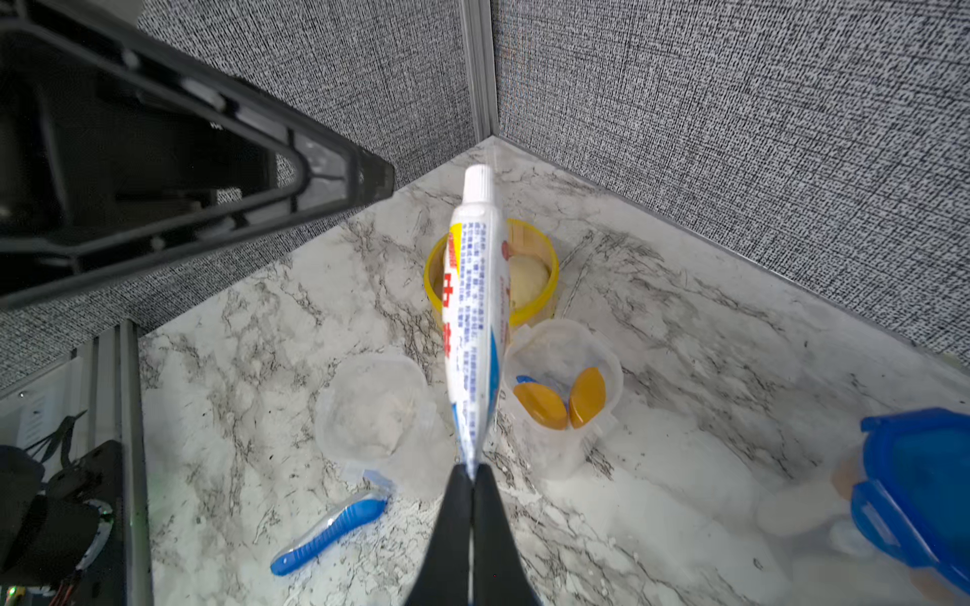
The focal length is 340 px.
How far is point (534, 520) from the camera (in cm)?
30.4
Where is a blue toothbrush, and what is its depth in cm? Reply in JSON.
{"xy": [361, 508], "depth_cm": 31.5}
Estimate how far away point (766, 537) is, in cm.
27.4
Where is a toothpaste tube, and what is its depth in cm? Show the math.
Position in the image: (476, 253)
Edge pixels: (472, 479), (478, 164)
Apparent size = √((478 − 472)² + (479 − 164)²) = 315 px
Real size ≈ 9.1 cm
Depth = focal length × real size ÷ apparent size = 340 × 9.1 ÷ 315 = 9.8 cm
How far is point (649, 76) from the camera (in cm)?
46.9
